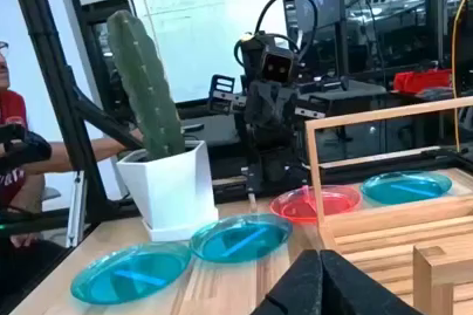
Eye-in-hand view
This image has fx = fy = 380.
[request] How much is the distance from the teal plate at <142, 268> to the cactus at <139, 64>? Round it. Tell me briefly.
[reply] It's about 29 centimetres.
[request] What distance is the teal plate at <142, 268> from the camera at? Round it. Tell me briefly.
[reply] About 54 centimetres.
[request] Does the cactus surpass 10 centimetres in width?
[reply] Nope.
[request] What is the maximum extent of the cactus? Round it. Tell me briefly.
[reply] It comes to about 22 centimetres.
